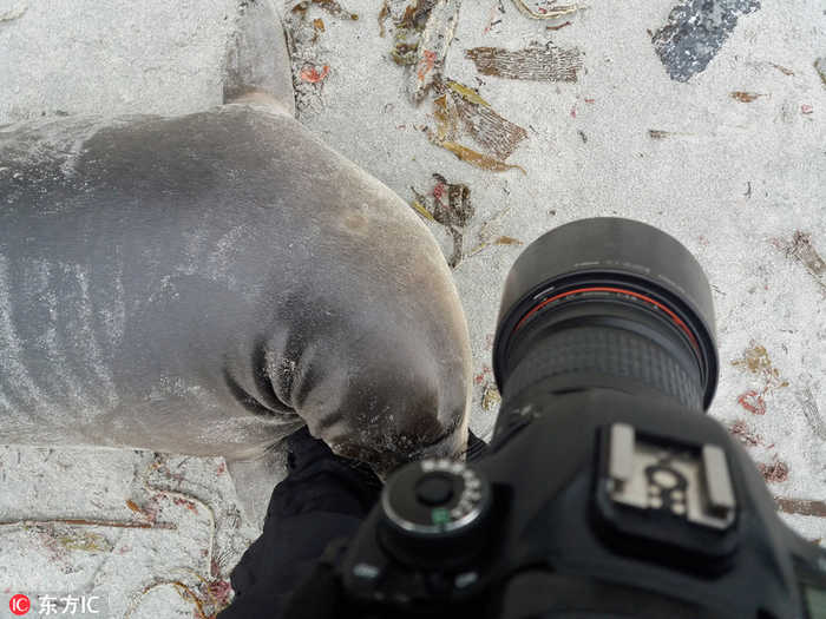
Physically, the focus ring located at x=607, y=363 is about 7cm in length.
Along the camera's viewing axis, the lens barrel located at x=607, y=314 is 47cm out.
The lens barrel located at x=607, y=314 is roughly 9cm across.
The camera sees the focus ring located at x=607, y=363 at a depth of 45cm.
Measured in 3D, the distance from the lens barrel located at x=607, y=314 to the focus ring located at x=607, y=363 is 3cm.
